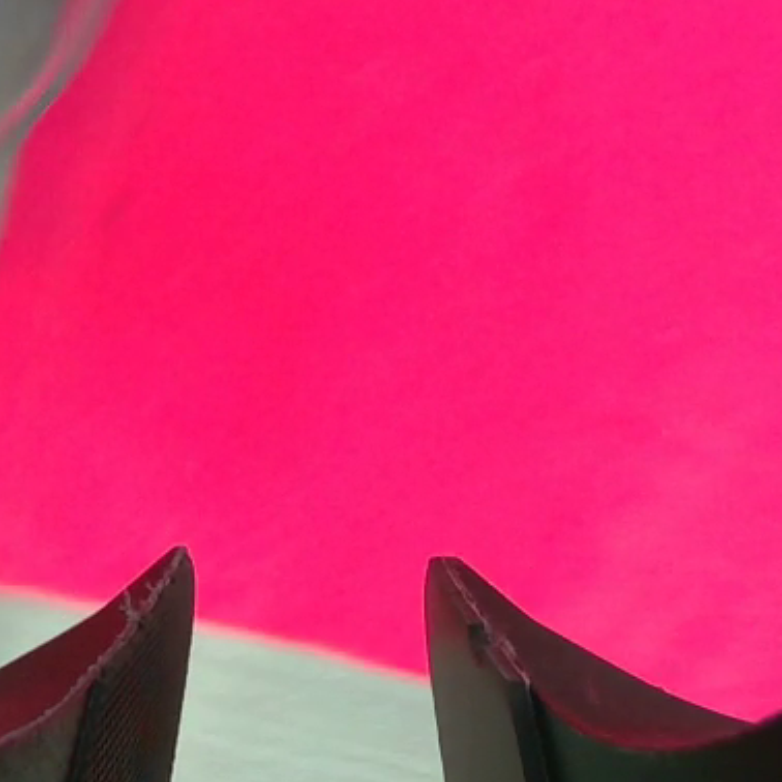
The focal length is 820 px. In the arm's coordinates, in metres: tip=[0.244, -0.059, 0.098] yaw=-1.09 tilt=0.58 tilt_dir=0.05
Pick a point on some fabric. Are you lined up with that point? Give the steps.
Fabric: pixel (576, 284)
Going straight down, the gripper lands at: (233, 430)
Offset right in the image ~ 0.103 m
Offset up in the image ~ 0.038 m
Image right, in the arm's axes = (cos(yaw), sin(yaw)) = (cos(-1.09), sin(-1.09)) = (0.462, -0.887)
Image up, in the arm's axes = (-sin(yaw), cos(yaw)) = (0.887, 0.462)
Move = offset right * image right + offset up * image up = 0.103 * (0.462, -0.887) + 0.038 * (0.887, 0.462) = (0.081, -0.074) m
Goal = tip + move = (0.244, -0.059) + (0.081, -0.074) = (0.325, -0.133) m
Length of the move = sqrt(0.081**2 + (-0.074)**2) = 0.110 m
Lined up (within 0.02 m)? 0.110 >= 0.02, so no
